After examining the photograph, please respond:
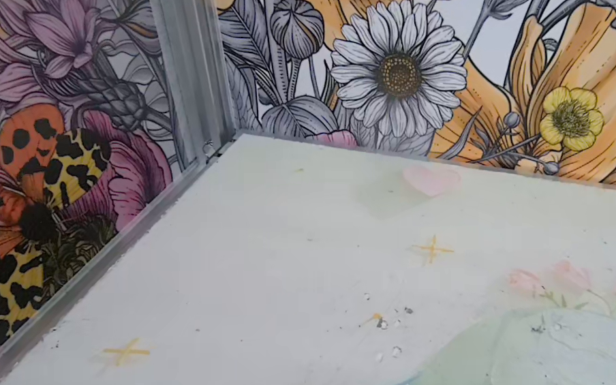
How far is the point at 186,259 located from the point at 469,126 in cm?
28.6

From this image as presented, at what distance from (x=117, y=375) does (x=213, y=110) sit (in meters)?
0.309

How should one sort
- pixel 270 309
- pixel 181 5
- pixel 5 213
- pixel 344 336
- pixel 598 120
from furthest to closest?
1. pixel 181 5
2. pixel 598 120
3. pixel 5 213
4. pixel 270 309
5. pixel 344 336

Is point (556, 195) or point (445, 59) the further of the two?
point (445, 59)

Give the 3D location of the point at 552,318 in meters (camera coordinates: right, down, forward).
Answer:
(0.157, 0.075, 0.263)

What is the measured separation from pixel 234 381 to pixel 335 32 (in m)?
0.321

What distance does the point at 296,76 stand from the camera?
1.636 ft

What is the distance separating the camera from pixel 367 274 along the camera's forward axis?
1.037 feet

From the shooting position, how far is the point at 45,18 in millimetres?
375

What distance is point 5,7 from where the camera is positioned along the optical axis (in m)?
0.350

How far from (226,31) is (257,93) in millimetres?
60

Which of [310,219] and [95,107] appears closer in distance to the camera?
[310,219]

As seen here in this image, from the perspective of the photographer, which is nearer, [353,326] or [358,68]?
[353,326]

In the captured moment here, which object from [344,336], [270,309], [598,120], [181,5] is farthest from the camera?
[181,5]

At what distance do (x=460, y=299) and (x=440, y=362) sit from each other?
2.09 inches

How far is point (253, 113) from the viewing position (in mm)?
535

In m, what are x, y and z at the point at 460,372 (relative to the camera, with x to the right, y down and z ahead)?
(0.085, 0.095, 0.240)

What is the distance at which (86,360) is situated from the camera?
0.280 metres

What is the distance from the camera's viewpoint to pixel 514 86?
41.6 centimetres

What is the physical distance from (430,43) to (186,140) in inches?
10.40

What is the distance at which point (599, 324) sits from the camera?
0.834 ft

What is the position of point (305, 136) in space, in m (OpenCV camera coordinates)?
(0.003, -0.054, 0.525)

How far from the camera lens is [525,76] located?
0.408 metres
